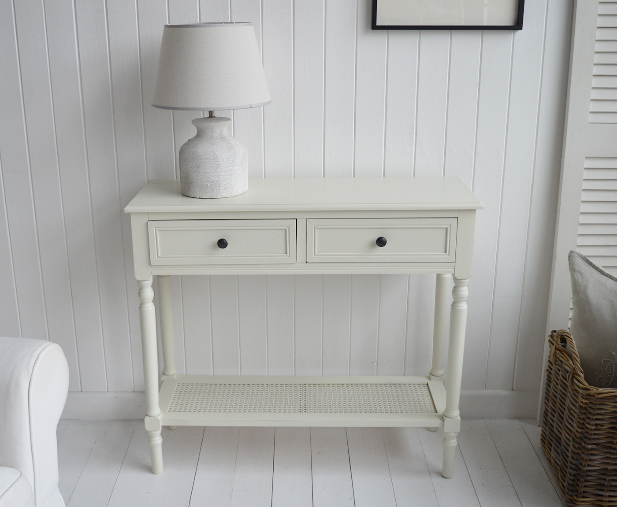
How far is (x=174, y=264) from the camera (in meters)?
1.67

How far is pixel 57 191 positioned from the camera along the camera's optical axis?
1981mm

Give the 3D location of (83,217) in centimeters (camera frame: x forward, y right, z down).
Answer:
(201, -75, -12)

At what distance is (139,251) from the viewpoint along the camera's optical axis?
65.6 inches

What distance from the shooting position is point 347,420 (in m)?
1.86

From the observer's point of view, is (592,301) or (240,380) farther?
(240,380)

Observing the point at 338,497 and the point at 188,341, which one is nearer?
the point at 338,497

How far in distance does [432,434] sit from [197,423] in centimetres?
83

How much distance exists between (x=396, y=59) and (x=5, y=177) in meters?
1.32

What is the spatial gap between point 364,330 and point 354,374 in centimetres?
17

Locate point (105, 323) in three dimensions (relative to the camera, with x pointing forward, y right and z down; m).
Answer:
(2.12, -0.72, 0.25)

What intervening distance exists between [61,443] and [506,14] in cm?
202

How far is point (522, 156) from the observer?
1.96m

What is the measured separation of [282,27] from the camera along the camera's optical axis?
1.84m

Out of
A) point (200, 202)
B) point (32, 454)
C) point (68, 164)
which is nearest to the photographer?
point (32, 454)

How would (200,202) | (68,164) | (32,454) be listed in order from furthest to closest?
(68,164) > (200,202) > (32,454)

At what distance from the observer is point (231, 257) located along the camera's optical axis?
1670mm

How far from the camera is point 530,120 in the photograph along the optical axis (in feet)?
6.32

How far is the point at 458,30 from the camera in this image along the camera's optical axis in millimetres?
1842

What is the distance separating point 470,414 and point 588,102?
115 cm

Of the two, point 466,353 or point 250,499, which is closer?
point 250,499

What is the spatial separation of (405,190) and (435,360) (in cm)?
65

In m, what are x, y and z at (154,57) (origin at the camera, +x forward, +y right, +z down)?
(1.86, -0.48, -0.61)
